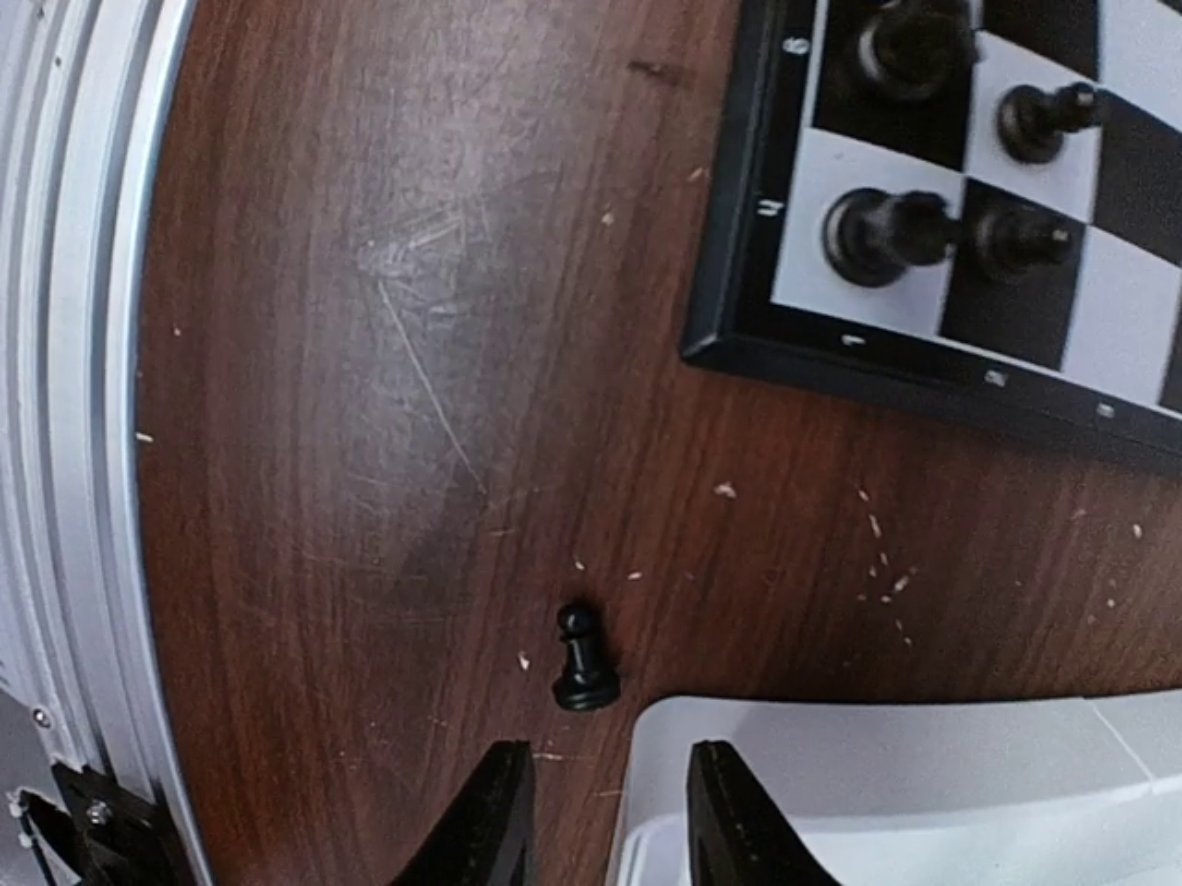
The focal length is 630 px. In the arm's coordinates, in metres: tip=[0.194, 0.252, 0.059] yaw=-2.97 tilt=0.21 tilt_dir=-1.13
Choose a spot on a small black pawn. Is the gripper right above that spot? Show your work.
Small black pawn: pixel (588, 683)
Going straight down, the gripper lands at: (621, 628)
Error right in the image ≈ -0.007 m
Error up in the image ≈ -0.012 m
Image right, in the arm's axes = (cos(yaw), sin(yaw)) = (cos(-2.97), sin(-2.97)) = (-0.985, -0.171)
Image up, in the arm's axes = (-sin(yaw), cos(yaw)) = (0.171, -0.985)
Move = error right · image right + error up · image up = -0.007 · (-0.985, -0.171) + (-0.012) · (0.171, -0.985) = (0.005, 0.013) m
New position = tip + move = (0.194, 0.252) + (0.005, 0.013) = (0.199, 0.265) m
Length of the move = √(0.005² + 0.013²) = 0.014 m
Lined up (within 0.02 m)? 0.014 < 0.02, so yes
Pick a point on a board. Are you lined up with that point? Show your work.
Board: pixel (1061, 355)
Going straight down, the gripper lands at: (621, 628)
Error right in the image ≈ 0.091 m
Error up in the image ≈ 0.066 m
Image right, in the arm's axes = (cos(yaw), sin(yaw)) = (cos(-2.97), sin(-2.97)) = (-0.985, -0.171)
Image up, in the arm's axes = (-sin(yaw), cos(yaw)) = (0.171, -0.985)
Move = error right · image right + error up · image up = 0.091 · (-0.985, -0.171) + 0.066 · (0.171, -0.985) = (-0.078, -0.081) m
New position = tip + move = (0.194, 0.252) + (-0.078, -0.081) = (0.116, 0.171) m
Length of the move = √((-0.078)² + (-0.081)²) = 0.112 m
Lined up (within 0.02 m)? 0.112 ≥ 0.02, so no
